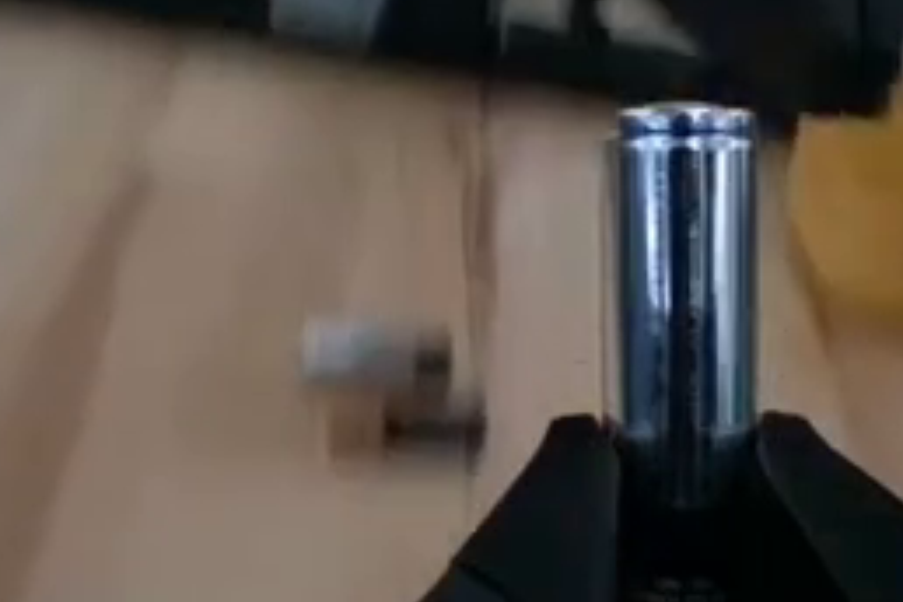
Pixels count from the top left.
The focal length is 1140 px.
Question: Please work out how wide the silver battery is. In mm, please. Number only.
Answer: 12

Question: What is the real-world size of the silver battery at its longest? In mm, please. Number only.
Answer: 34

Question: depth of the silver battery
In mm, please. Number only.
Answer: 96

